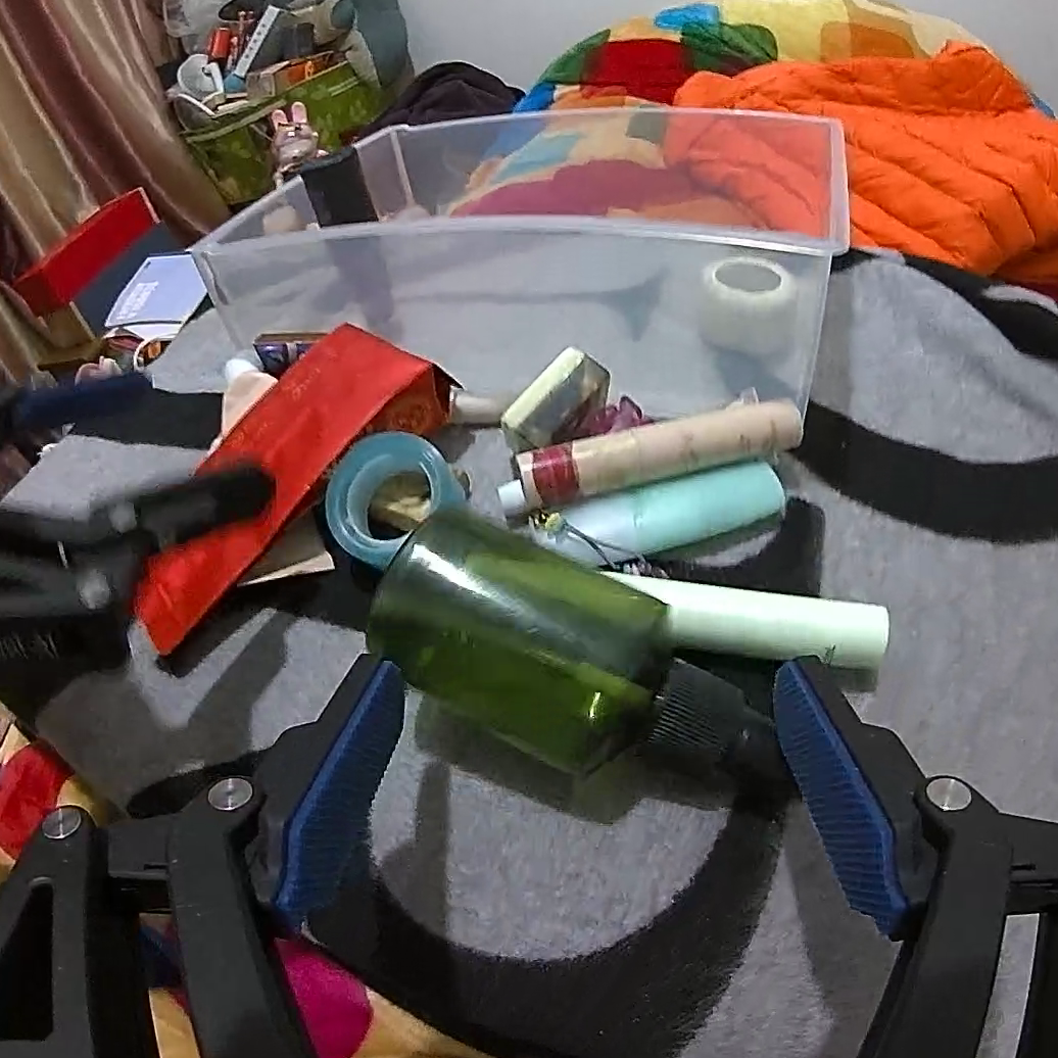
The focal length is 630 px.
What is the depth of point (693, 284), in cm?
17.2
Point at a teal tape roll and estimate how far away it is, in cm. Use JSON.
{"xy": [389, 454], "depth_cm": 18.3}
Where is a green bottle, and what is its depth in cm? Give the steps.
Pixel: (542, 648)
Opposite edges: (540, 759), (633, 591)
Size in the image = √((633 - 540)² + (759 - 591)²) = 192 px
True size ≈ 3.7 cm
Distance = focal length × true size / size in the image = 630 × 3.7 / 192 = 12.1 cm
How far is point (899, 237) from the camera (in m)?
0.41
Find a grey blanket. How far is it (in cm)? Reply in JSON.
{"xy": [984, 478], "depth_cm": 18.0}
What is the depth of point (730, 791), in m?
0.13
